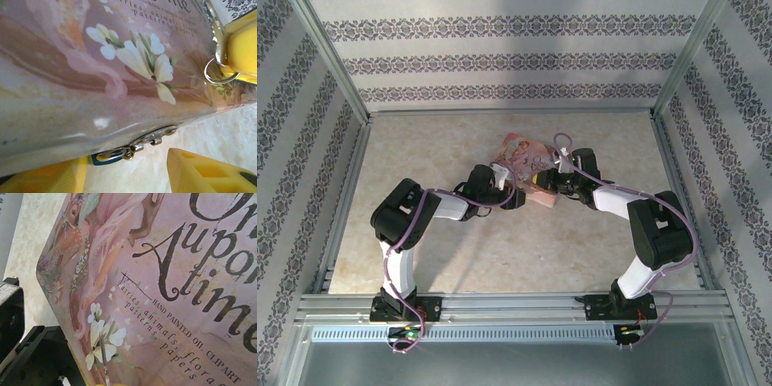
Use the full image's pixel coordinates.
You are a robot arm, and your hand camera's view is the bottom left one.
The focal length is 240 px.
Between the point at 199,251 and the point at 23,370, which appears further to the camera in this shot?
the point at 23,370

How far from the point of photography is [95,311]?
133mm

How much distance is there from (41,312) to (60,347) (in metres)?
0.226

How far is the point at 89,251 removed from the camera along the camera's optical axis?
0.497 feet

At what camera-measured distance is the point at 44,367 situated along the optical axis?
0.578 ft

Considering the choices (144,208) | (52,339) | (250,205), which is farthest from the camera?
(52,339)

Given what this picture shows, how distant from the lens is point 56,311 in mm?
164

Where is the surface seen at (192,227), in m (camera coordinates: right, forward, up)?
(0.025, 0.098, 0.024)

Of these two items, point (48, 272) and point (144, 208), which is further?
point (48, 272)

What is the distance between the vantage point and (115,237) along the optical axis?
0.135 m

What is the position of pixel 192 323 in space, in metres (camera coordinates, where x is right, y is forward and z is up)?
(0.023, 0.088, -0.012)

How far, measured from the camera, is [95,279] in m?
0.140

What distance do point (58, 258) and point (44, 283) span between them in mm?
25

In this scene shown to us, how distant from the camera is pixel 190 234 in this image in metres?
0.098

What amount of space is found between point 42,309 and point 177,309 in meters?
0.337

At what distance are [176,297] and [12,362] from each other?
12.9 centimetres

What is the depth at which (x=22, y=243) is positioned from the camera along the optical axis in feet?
1.822
